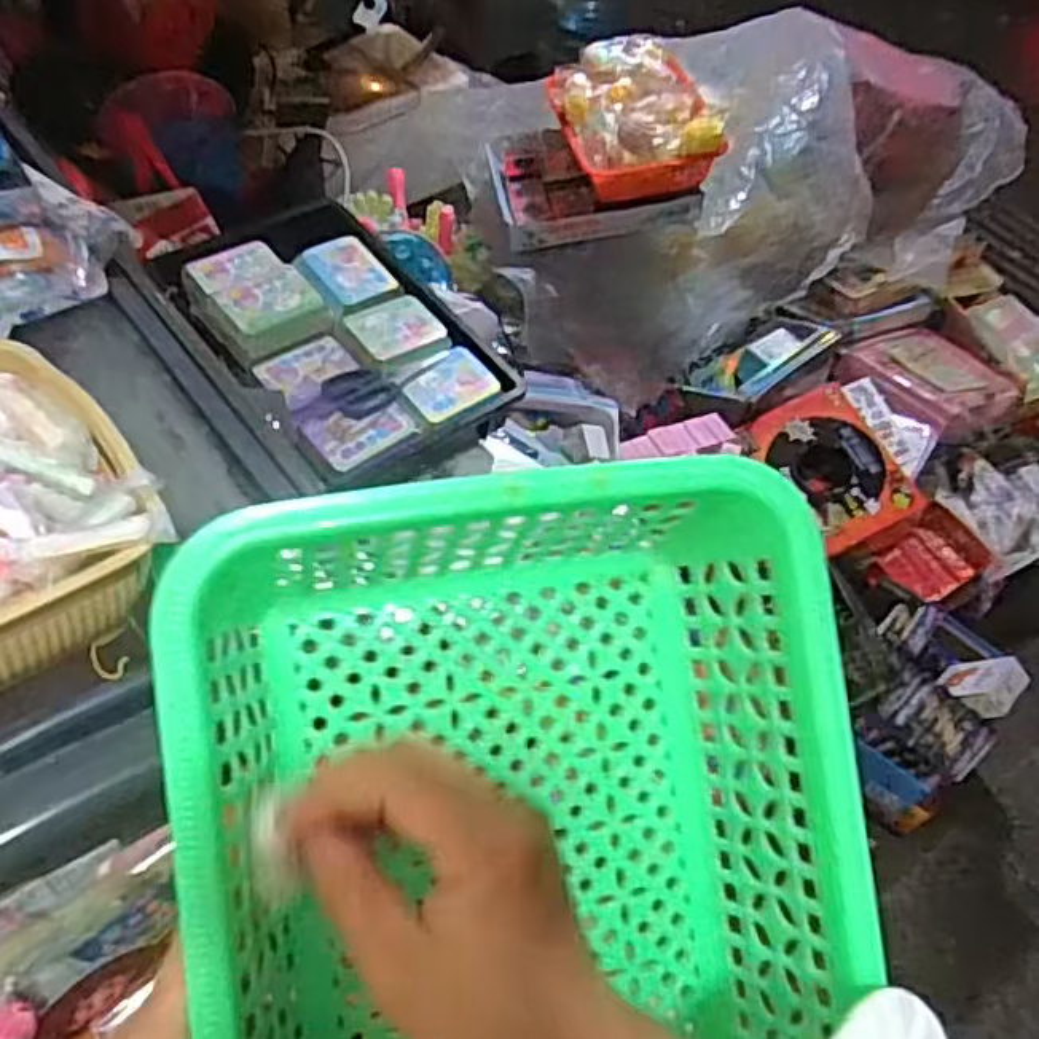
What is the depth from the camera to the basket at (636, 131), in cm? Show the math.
Opposite edges: (595, 43), (680, 195)
Actual size across the line of sight ≈ 27.0 cm
Apparent size = √((680 − 595)² + (195 − 43)²) = 174 px
Focal length ≈ 940 px
Depth = focal length × actual size ÷ apparent size = 940 × 27.0 ÷ 174 = 145.9 cm
